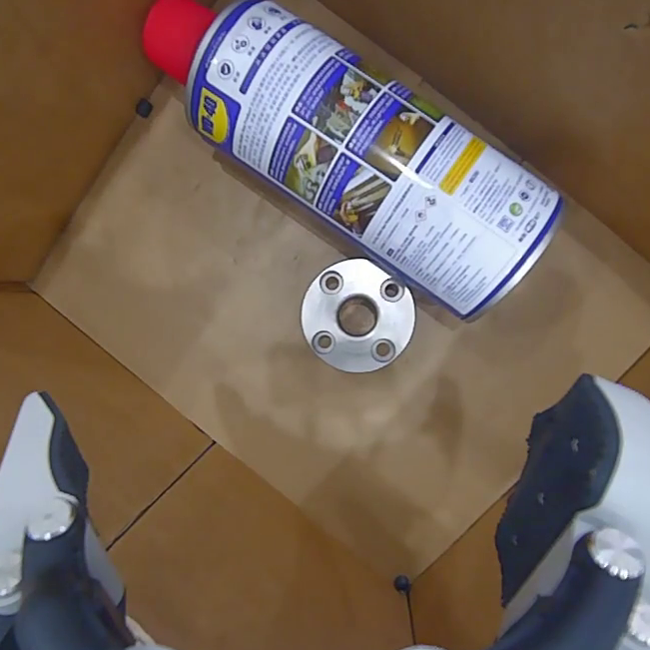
gripper aperture needed for the spray can in cm? 5.8 cm, roughly.
Which object lies further away from the lens, the round metal flange or the spray can? The round metal flange is farther.
